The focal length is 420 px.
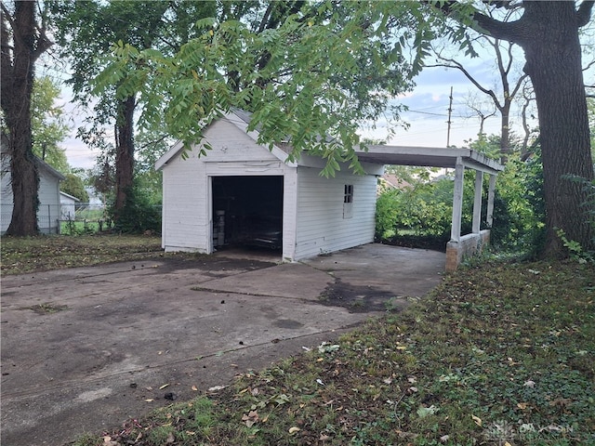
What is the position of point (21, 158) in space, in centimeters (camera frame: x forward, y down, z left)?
(1505, -232, 992)

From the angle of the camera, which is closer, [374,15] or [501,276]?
[374,15]

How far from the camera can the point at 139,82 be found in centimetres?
302

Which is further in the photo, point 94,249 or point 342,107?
point 94,249

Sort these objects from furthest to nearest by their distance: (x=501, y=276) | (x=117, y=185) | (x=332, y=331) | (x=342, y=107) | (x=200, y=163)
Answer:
(x=117, y=185)
(x=200, y=163)
(x=501, y=276)
(x=332, y=331)
(x=342, y=107)

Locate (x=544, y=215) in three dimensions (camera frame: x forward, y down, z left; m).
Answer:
(8.28, -0.16, -4.89)

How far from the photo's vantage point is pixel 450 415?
2.80 m

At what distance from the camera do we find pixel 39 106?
30.2 m

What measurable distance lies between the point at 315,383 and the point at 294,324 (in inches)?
69.7

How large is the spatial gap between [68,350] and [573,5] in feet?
29.5

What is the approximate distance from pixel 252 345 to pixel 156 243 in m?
10.5

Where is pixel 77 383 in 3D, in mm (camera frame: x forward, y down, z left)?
(3479, 1333, 1828)

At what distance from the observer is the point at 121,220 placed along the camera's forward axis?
18094 mm

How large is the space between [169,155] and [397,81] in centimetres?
780

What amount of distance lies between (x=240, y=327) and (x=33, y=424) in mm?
2449

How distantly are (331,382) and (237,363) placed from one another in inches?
37.7

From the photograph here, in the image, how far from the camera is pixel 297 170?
9.80 metres

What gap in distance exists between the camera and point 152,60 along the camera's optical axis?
311 centimetres

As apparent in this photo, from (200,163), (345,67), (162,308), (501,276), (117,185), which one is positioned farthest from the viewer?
(117,185)

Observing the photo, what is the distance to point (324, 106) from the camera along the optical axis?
3.24 m

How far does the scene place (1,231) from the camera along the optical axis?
1711 cm

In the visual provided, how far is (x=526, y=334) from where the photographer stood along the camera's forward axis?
4418 millimetres

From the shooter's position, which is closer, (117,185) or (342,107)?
(342,107)
